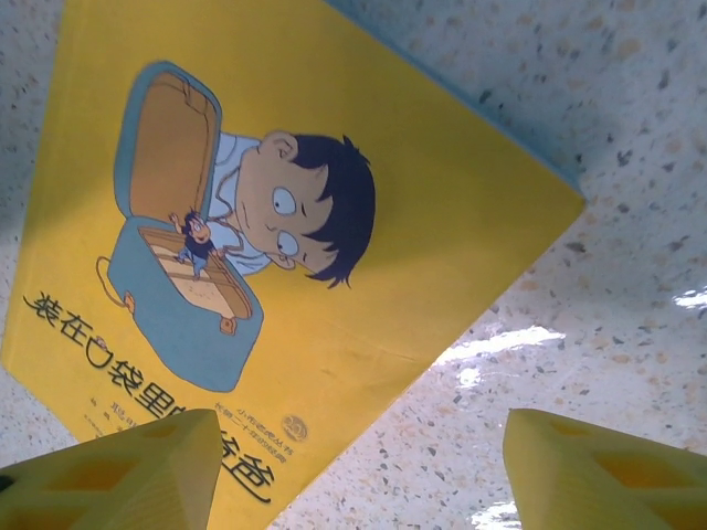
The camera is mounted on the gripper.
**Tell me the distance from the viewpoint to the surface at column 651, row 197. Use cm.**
10 cm, roughly.

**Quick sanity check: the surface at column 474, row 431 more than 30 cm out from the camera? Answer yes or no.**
No

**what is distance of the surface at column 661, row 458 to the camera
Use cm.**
I'd estimate 7 cm.

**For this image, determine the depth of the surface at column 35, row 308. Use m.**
It's roughly 0.18 m from the lens.

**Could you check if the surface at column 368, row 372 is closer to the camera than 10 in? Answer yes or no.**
Yes

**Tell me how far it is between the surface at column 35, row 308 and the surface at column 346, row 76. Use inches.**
Around 6 in, point to point.

